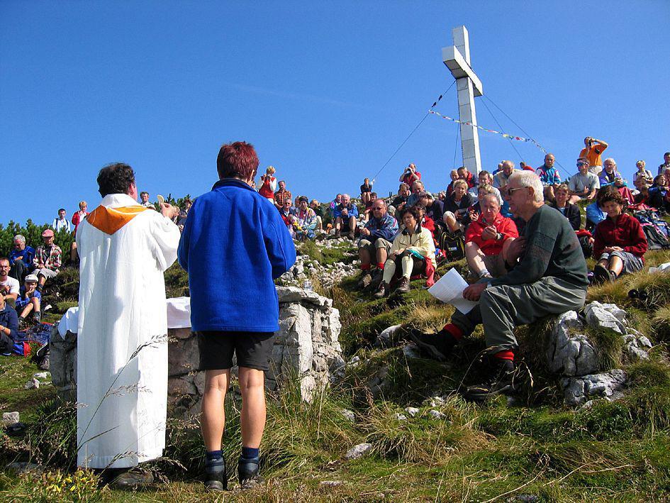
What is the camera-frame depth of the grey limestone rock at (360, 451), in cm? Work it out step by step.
Edges: (345, 457), (371, 444)
Actual size across the view ≈ 20.1 cm
Size in the image = √((371 - 345)² + (457 - 444)²) = 29 px
Focal length ≈ 590 px
Depth = focal length × actual size / size in the image = 590 × 20.1 / 29 = 408.9 cm
